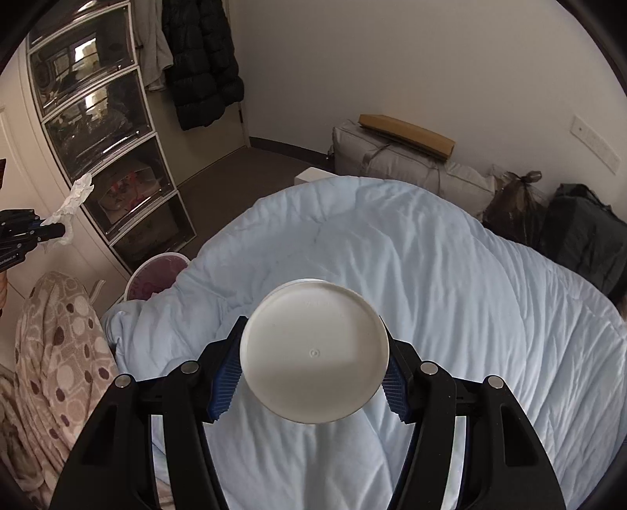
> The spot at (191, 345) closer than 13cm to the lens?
No
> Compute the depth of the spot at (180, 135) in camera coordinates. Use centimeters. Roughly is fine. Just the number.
117
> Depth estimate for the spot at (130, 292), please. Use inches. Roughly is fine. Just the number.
24
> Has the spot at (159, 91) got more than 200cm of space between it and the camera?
No
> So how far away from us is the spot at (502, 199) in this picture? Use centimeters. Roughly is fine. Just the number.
73
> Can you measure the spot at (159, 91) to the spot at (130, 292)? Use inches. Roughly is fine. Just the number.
42
